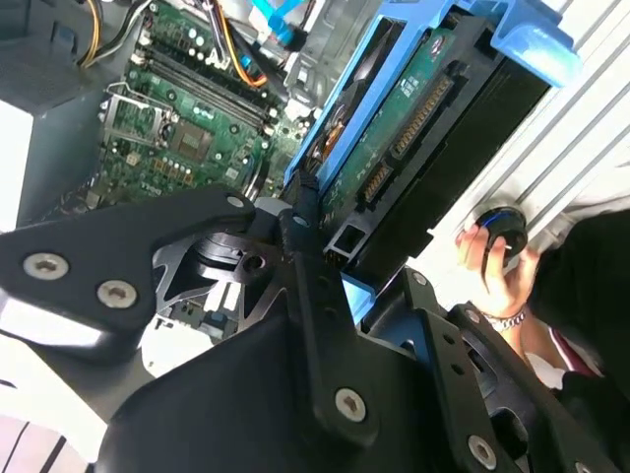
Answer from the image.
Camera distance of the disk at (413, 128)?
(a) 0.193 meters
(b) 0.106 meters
(b) 0.106 meters
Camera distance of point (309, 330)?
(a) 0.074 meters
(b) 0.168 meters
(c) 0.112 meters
(a) 0.074 meters
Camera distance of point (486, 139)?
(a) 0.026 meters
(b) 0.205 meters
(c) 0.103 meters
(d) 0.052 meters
(c) 0.103 meters
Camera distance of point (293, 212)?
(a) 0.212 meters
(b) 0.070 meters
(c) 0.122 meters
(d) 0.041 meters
(c) 0.122 meters
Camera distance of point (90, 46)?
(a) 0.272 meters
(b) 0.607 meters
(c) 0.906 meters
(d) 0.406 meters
(d) 0.406 meters
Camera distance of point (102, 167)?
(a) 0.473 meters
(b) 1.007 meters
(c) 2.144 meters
(a) 0.473 meters
